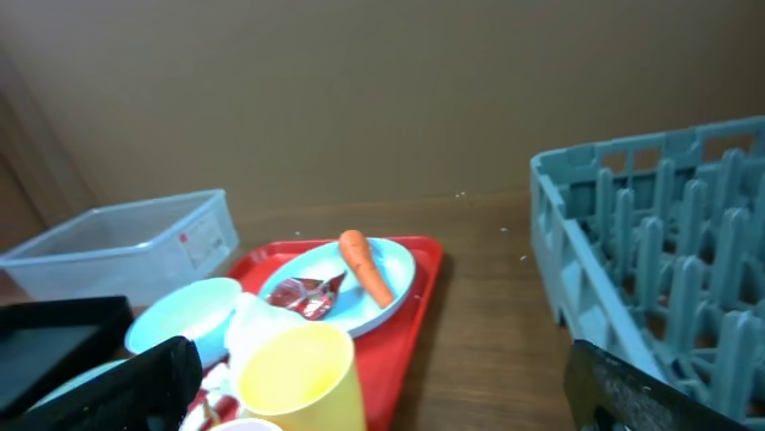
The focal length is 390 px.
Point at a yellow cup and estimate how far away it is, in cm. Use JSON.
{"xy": [295, 382], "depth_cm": 28.4}
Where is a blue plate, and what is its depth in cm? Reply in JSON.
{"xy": [356, 315], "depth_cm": 40.5}
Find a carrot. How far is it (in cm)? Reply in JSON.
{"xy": [354, 244], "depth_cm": 47.3}
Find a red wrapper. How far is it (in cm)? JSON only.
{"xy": [304, 295], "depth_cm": 41.3}
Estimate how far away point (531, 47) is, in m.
0.52
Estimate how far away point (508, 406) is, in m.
0.28
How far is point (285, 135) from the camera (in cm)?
69.6
